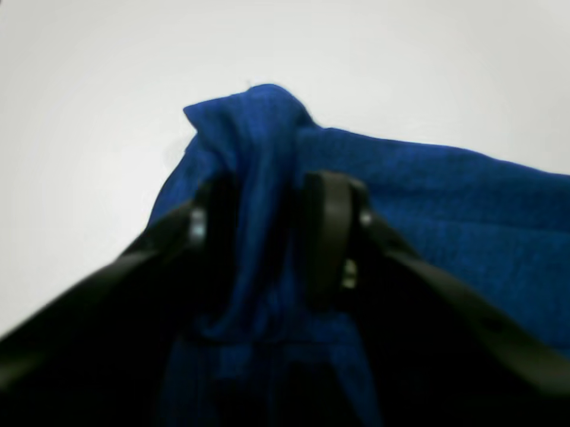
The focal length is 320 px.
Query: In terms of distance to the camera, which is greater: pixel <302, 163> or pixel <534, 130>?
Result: Pixel <534, 130>
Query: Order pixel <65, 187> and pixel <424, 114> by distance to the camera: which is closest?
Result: Pixel <65, 187>
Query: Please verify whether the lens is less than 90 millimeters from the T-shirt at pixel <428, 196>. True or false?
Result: False
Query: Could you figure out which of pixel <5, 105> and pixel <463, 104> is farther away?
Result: Pixel <463, 104>
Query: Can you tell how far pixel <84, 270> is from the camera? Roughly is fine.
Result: Roughly 113 millimeters
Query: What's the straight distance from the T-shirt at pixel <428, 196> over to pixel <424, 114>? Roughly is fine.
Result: Roughly 39 millimeters
